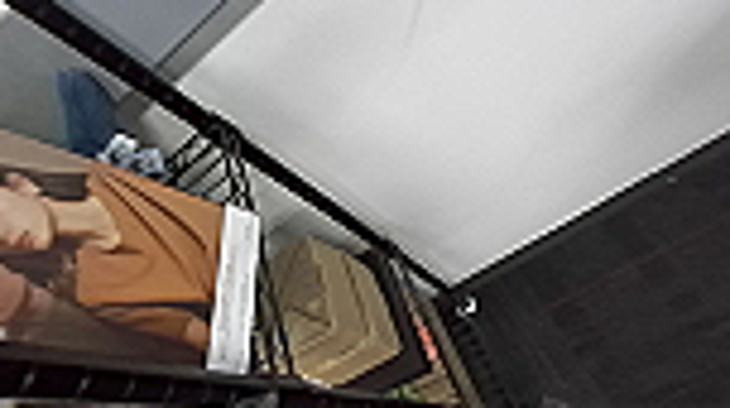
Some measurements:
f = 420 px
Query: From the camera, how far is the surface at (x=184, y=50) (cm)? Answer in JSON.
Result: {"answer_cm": 40.5}
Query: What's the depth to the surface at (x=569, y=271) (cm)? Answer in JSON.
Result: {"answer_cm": 113.8}
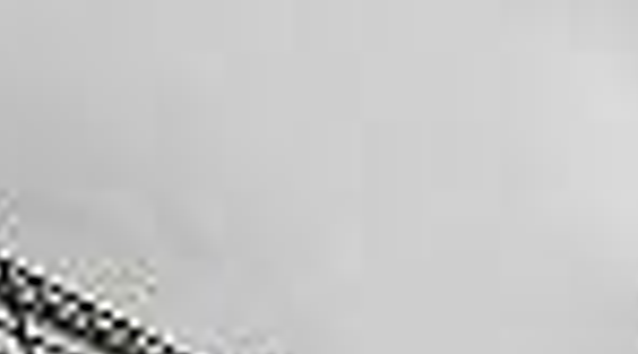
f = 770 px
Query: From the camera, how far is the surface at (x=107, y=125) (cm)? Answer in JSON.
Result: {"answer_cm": 55.0}
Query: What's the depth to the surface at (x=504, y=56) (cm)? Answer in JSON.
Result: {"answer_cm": 68.6}
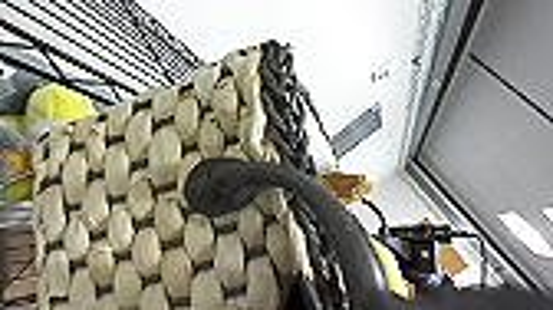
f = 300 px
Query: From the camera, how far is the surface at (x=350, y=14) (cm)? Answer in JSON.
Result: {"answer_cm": 96.5}
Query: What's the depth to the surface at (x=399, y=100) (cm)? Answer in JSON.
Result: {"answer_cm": 172.7}
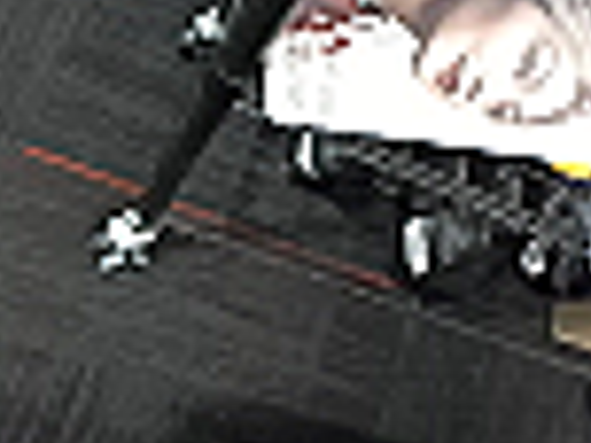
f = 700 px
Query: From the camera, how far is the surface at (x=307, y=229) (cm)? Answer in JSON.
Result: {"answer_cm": 107.3}
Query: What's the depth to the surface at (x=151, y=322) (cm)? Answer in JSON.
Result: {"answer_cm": 99.6}
